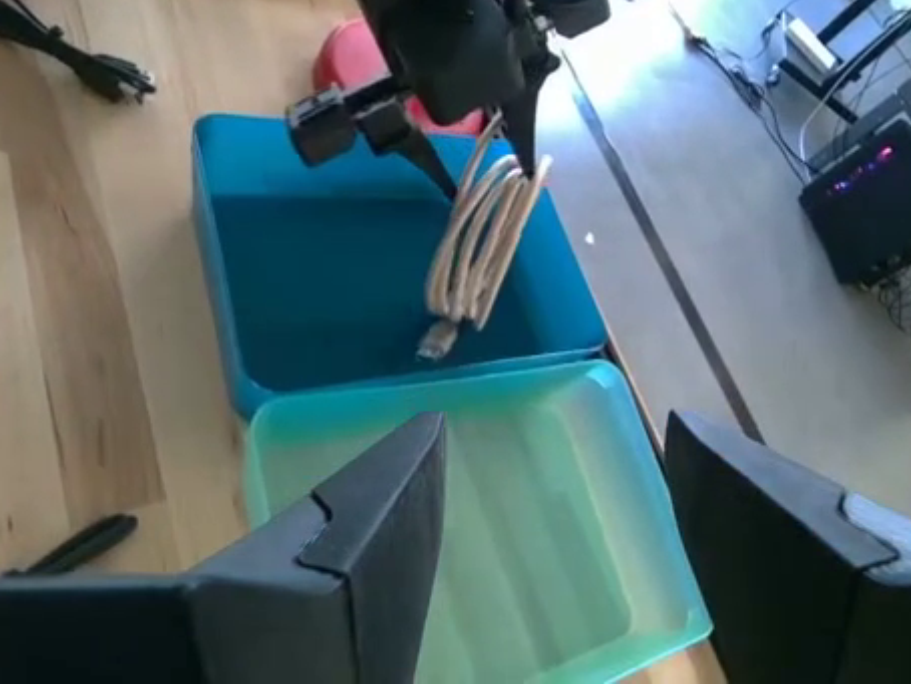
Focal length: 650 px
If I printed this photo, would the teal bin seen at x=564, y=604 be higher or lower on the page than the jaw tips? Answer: Lower
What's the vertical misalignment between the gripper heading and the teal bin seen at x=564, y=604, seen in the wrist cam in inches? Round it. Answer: Down by 10 in
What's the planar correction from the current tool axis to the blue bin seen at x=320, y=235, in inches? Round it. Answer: Left by 6 in, down by 2 in
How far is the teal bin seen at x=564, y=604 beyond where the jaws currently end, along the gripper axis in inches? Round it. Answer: 9 in
